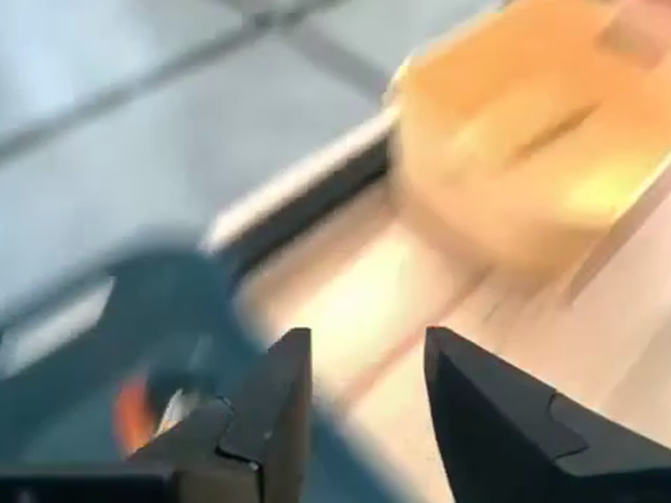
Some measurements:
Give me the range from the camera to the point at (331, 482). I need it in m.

I'd say 0.238 m.

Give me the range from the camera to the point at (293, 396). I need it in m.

I'd say 0.075 m.

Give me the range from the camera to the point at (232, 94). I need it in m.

I'd say 1.533 m.

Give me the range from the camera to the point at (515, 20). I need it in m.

I'd say 0.369 m.

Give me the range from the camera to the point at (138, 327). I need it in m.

I'd say 0.248 m.

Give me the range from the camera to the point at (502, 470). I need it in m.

I'd say 0.072 m.

